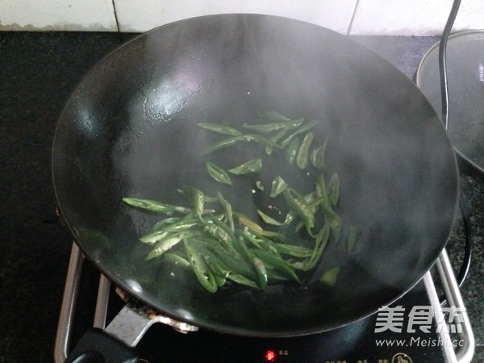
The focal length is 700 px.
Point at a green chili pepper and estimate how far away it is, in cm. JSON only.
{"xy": [154, 205], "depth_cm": 53.6}
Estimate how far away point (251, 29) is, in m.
0.596
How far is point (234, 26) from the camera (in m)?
0.592
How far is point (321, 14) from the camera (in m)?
0.659
